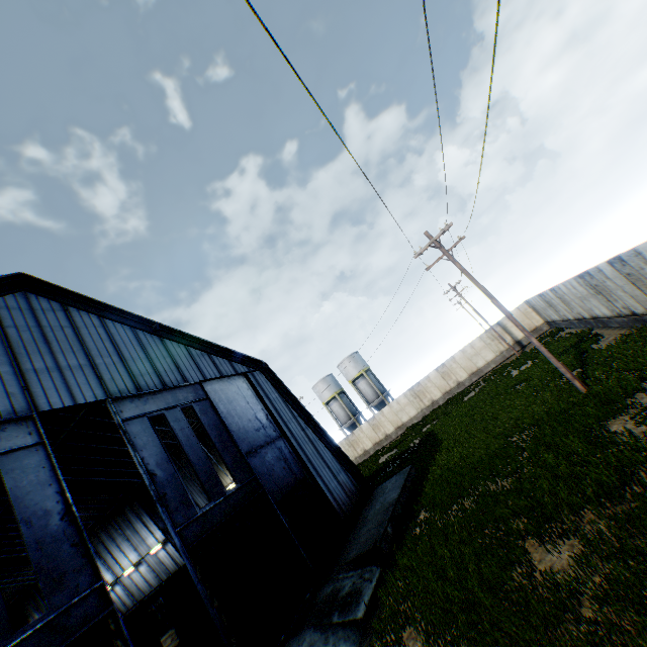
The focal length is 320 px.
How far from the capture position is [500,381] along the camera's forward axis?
1072 inches

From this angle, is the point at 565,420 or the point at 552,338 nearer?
the point at 565,420

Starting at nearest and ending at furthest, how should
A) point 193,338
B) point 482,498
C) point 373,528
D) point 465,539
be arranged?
point 465,539, point 482,498, point 373,528, point 193,338

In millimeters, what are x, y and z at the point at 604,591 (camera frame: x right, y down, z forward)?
(4885, 4673, 5633)

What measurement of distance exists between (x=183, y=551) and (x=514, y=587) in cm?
973

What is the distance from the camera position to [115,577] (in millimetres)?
29578

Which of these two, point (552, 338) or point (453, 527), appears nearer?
point (453, 527)

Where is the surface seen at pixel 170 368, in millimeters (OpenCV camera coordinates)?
(-7605, 2234, 16062)

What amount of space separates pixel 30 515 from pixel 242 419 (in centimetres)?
928

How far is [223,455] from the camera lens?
14617 mm

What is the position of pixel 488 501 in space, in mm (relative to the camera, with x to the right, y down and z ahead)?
(5612, 6059, 10984)

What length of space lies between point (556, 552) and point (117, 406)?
1434 centimetres

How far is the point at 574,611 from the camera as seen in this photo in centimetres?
572

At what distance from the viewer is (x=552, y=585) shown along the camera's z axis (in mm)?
6523

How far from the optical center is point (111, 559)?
29484 mm

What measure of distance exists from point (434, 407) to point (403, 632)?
104ft

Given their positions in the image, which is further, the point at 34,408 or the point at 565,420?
the point at 565,420

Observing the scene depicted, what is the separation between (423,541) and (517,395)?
10677 mm

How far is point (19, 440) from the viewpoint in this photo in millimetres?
9617

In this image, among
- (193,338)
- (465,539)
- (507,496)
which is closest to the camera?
(465,539)

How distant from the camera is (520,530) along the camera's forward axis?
27.9ft

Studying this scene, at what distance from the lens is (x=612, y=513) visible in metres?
7.11

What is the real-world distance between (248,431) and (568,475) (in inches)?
531
